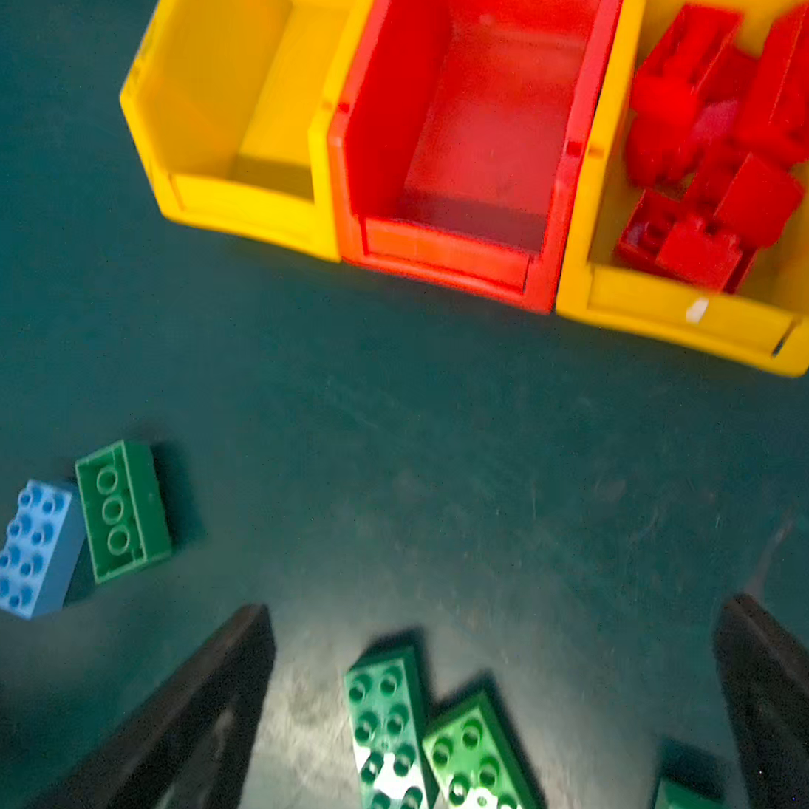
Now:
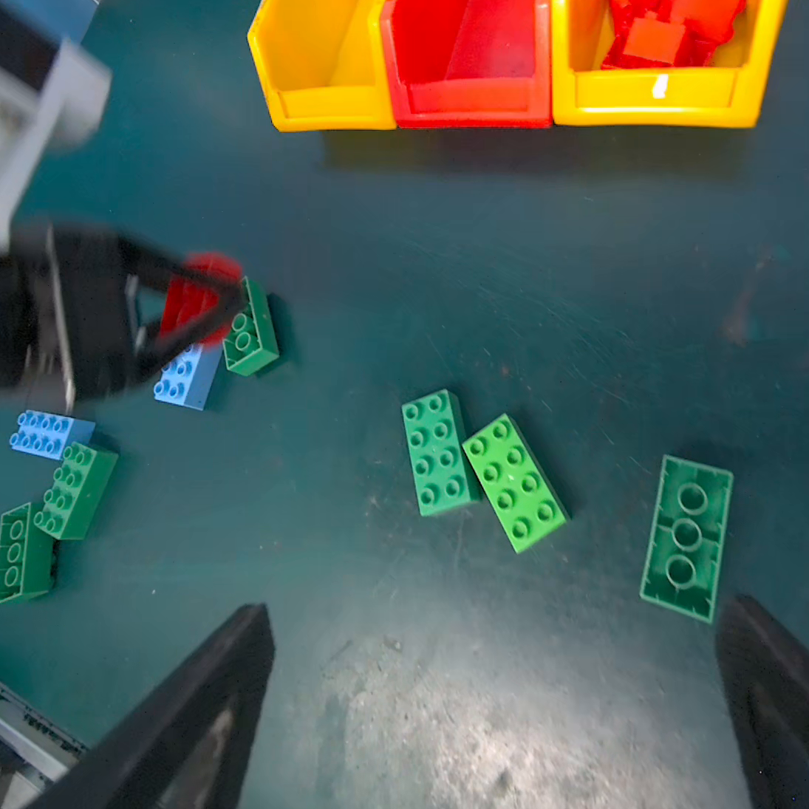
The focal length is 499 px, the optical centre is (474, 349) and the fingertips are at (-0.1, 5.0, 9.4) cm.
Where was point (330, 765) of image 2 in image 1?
out of view
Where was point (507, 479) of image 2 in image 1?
[478, 802]
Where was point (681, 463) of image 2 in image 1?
[679, 790]
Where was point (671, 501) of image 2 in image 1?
out of view
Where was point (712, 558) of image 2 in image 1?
out of view
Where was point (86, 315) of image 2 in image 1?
out of view
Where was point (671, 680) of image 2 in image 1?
out of view
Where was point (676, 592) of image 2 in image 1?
out of view
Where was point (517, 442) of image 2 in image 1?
[491, 751]
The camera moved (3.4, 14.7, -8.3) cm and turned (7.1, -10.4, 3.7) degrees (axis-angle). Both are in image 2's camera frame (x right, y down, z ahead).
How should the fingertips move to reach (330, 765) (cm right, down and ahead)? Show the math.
Same point in image 1: out of view, so can't triangulate
Estimated depth ≈ 28.0 cm
Right of the camera ≈ -8.1 cm
Down from the camera ≈ 22.0 cm
From the fingertips = (right, down, depth) − fingertips = (-8.1, 22.0, 28.0) − (-0.1, 5.0, 9.4) = (-8.0, 17.0, 18.6) cm
Between the fingers? no
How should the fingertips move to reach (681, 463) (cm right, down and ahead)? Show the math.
Same point in image 1: (679, 790)
Lens distortion: small
With the camera's turn undone = (679, 790) rotated by (-7.1, 10.4, -3.7) degrees = (874, 956)
Parallax in y = 956 − 463 = 493 px
Pixels from centre = 956 − 349 = 607 px
Depth = (focal length × move down − pixels from centre × move ahead) / parallax = (499 × 14.7 − 607 × (-8.3)) / 493 = (7335.3 − (-5038.1)) / 493 = 12373.4 / 493 = 25.1 cm
Right of the camera ≈ 10.5 cm
Down from the camera ≈ 5.4 cm
From the fingertips = (right, down, depth) − fingertips = (10.5, 5.4, 25.1) − (-0.1, 5.0, 9.4) = (10.6, 0.4, 15.7) cm
Between the fingers? no
